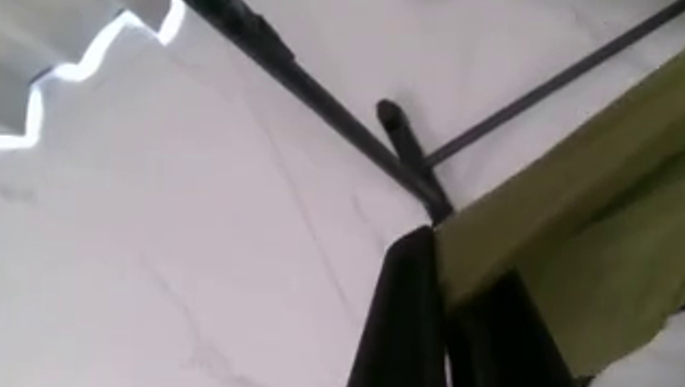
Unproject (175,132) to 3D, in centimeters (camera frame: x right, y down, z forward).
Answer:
(-31.2, -11.1, 134.9)

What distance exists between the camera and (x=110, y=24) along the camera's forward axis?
58.22 inches

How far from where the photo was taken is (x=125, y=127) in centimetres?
140.3

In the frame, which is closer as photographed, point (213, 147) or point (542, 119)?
point (542, 119)

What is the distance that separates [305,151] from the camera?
1213mm

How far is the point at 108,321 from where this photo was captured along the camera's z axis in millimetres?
1286

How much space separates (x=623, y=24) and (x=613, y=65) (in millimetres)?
66

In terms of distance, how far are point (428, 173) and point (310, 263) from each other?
0.797 feet

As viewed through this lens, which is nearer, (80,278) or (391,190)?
(391,190)

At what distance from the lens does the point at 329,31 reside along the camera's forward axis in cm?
126.7

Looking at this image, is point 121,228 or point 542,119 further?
point 121,228

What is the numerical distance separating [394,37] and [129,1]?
0.534 metres

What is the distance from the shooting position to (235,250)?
1214 millimetres

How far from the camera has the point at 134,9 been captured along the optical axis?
1.405 metres

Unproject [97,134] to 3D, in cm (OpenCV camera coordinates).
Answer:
(-48.3, -11.3, 142.9)

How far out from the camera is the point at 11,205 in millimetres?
1473

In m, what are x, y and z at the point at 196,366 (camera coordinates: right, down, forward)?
(-0.247, 0.297, 1.178)

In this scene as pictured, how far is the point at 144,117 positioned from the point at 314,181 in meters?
0.410

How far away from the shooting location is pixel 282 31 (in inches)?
51.54

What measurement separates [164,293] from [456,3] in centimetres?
70.9

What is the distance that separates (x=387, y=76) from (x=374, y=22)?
0.353 feet
